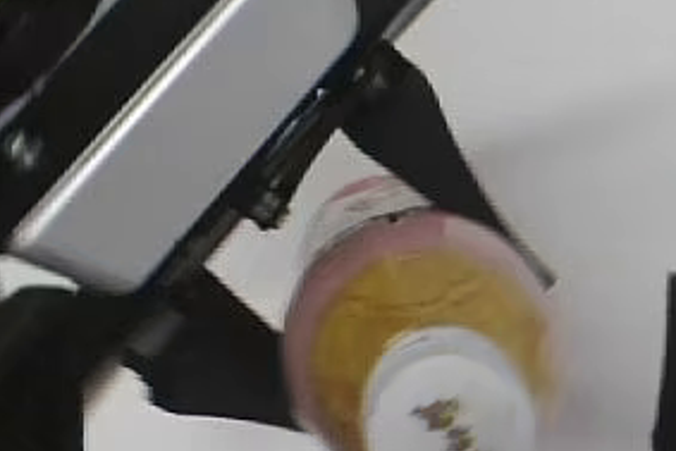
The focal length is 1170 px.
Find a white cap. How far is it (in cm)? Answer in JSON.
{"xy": [447, 402], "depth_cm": 19.3}
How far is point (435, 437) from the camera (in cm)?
19.1
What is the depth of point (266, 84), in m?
0.193
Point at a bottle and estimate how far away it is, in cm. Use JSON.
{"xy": [416, 349], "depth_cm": 20.4}
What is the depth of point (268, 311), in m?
0.460
